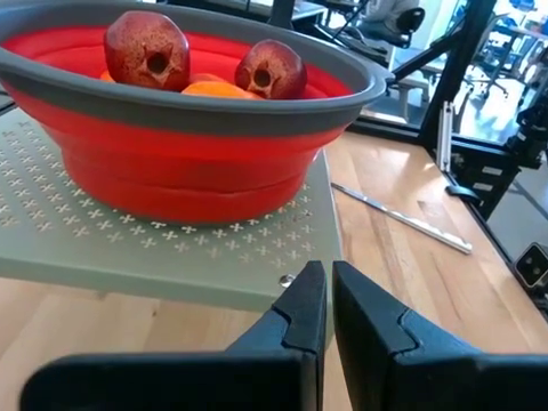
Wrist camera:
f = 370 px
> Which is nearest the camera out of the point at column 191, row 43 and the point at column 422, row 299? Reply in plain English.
The point at column 191, row 43, by the look of it.
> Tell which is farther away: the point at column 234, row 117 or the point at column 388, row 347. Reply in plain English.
It would be the point at column 234, row 117.
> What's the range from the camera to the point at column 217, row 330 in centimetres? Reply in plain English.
Estimated at 32.7 centimetres.
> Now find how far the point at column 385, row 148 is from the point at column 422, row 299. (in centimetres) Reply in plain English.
~42.9 centimetres
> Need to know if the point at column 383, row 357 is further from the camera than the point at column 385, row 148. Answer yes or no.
No.
